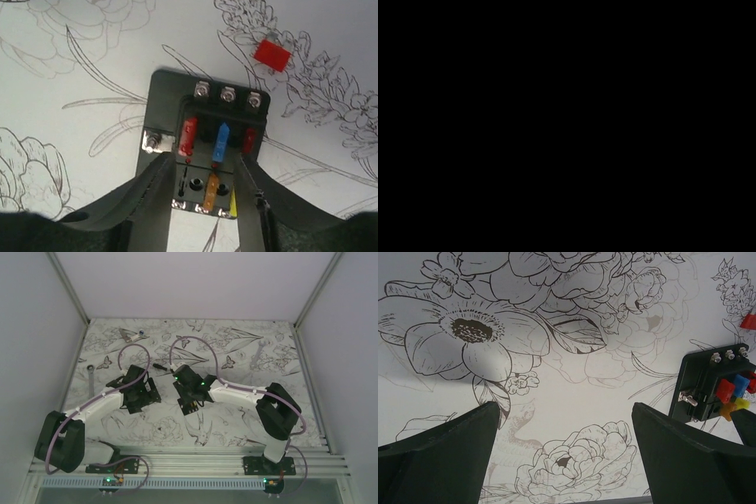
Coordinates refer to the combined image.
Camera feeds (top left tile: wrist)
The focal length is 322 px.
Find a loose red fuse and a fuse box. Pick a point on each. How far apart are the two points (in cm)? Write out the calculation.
Loose red fuse: pixel (272, 55), depth ≈ 18.3 cm
Fuse box: pixel (210, 136), depth ≈ 18.1 cm
Gap in the image plane ≈ 5.8 cm
Depth gap = 18.3 - 18.1 = 0.2 cm
Total distance = √(gap in the image plane² + depth gap²) = √(5.8² + 0.2²) = 5.8 cm
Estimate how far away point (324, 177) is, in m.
0.20
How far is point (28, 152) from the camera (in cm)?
20.3
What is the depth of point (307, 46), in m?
0.18
